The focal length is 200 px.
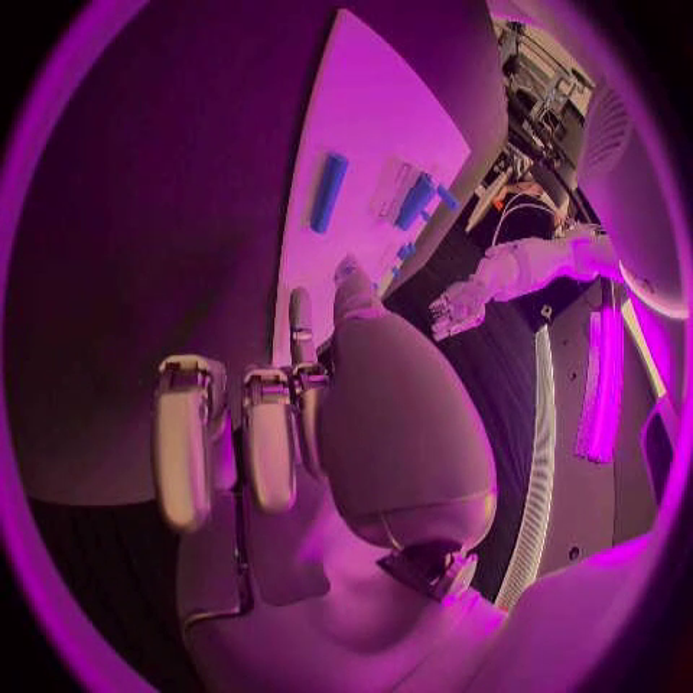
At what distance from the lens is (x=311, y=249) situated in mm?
174

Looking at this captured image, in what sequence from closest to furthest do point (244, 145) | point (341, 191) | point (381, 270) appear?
point (244, 145)
point (341, 191)
point (381, 270)

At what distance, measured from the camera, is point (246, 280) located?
14.5 centimetres

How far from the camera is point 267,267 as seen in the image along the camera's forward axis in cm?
15.3

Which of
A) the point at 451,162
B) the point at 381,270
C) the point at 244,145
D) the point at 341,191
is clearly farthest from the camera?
the point at 381,270

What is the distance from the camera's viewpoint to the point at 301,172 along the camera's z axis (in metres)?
0.107

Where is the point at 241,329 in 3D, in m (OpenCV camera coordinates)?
(-0.102, -0.013, 0.183)

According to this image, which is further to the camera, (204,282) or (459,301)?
(459,301)

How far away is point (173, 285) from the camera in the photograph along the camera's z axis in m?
0.094

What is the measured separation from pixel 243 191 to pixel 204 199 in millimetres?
24

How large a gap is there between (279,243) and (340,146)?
0.250 feet

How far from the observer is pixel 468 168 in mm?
330

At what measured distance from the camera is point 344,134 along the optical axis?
10.6 centimetres

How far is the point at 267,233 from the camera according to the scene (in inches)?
5.05

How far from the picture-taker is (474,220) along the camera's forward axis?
139.1cm

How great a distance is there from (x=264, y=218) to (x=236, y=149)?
0.047 meters

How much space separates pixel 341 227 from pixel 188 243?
14.3 cm

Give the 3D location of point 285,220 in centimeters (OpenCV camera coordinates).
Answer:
(-4.2, -7.6, 13.1)

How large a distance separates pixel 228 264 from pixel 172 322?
56 mm

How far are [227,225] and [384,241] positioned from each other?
25.0cm

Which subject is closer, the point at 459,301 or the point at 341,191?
the point at 341,191

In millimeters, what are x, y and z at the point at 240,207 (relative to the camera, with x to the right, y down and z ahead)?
(-61, -67, 97)

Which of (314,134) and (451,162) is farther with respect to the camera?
(451,162)
